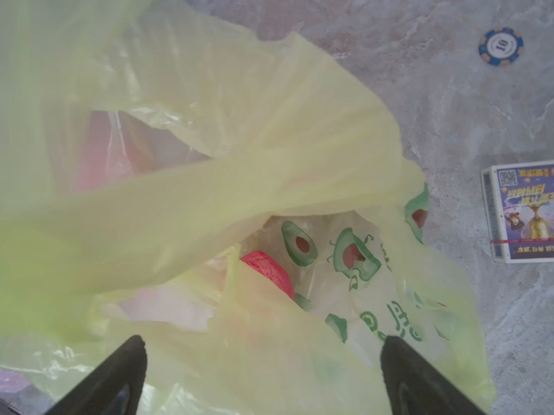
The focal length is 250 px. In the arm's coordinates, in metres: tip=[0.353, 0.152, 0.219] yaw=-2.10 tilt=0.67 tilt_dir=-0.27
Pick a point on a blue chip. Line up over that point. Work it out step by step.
Blue chip: at (501, 46)
Going straight down, the gripper lands at: (298, 283)
Error right in the picture ≈ 0.229 m
Error up in the picture ≈ 0.246 m
Picture right, in the arm's axes = (cos(yaw), sin(yaw)) = (cos(-2.10), sin(-2.10)) = (-0.505, -0.863)
Picture up, in the arm's axes = (-sin(yaw), cos(yaw)) = (0.863, -0.505)
Move = error right * picture right + error up * picture up = 0.229 * (-0.505, -0.863) + 0.246 * (0.863, -0.505) = (0.097, -0.322) m
Goal = tip + move = (0.353, 0.152) + (0.097, -0.322) = (0.450, -0.170) m
Distance to move = sqrt(0.097^2 + (-0.322)^2) = 0.336 m
Lined up already (within 0.02 m)? 0.336 >= 0.02, so no
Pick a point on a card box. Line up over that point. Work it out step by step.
Card box: at (531, 211)
Going straight down, the gripper lands at: (298, 283)
Error right in the picture ≈ 0.223 m
Error up in the picture ≈ 0.070 m
Picture right, in the arm's axes = (cos(yaw), sin(yaw)) = (cos(-2.10), sin(-2.10)) = (-0.505, -0.863)
Picture up, in the arm's axes = (-sin(yaw), cos(yaw)) = (0.863, -0.505)
Move = error right * picture right + error up * picture up = 0.223 * (-0.505, -0.863) + 0.070 * (0.863, -0.505) = (-0.052, -0.228) m
Goal = tip + move = (0.353, 0.152) + (-0.052, -0.228) = (0.301, -0.076) m
Distance to move = sqrt((-0.052)^2 + (-0.228)^2) = 0.234 m
Lined up already (within 0.02 m)? 0.234 >= 0.02, so no
